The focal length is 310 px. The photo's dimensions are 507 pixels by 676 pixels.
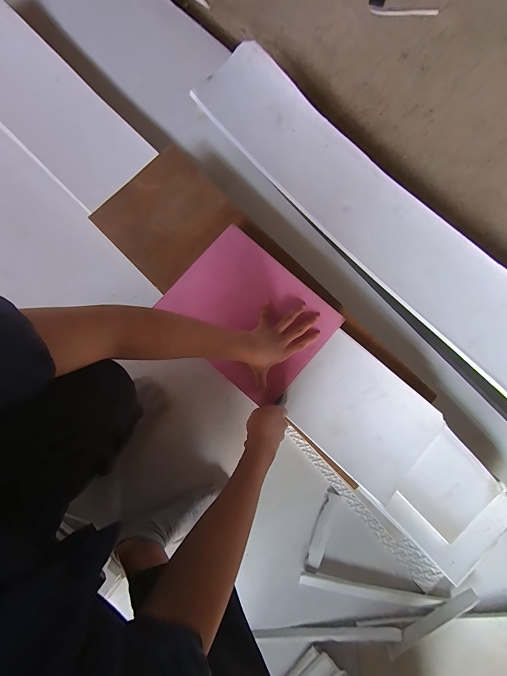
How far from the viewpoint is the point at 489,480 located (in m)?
0.526

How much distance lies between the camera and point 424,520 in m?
0.510

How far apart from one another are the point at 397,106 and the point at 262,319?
0.763m

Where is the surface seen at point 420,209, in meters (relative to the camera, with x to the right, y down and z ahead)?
(0.354, -0.273, 0.664)

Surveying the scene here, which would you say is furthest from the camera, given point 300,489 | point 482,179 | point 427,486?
point 482,179

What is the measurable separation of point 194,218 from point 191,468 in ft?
1.554

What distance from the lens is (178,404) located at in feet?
2.039

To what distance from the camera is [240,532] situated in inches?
13.00

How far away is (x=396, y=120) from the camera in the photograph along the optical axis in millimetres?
831

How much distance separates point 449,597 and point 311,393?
420 mm

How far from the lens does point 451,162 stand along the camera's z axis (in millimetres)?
806

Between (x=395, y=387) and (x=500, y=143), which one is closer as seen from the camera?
(x=395, y=387)

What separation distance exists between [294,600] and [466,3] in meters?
1.550

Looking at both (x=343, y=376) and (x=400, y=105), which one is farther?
(x=400, y=105)

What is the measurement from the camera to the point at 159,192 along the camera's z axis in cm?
61.1

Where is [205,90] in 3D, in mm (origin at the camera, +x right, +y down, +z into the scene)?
(-100, -511, 647)

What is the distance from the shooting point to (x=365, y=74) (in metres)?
0.860

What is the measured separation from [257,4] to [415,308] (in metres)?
0.961

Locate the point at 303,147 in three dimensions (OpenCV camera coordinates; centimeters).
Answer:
(10.8, -40.7, 67.1)

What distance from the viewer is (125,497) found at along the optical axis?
21.27 inches

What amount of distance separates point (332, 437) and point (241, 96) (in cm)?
69.8

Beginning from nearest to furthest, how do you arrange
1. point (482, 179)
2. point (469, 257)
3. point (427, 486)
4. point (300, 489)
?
point (427, 486) < point (300, 489) < point (469, 257) < point (482, 179)

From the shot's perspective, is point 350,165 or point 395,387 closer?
point 395,387
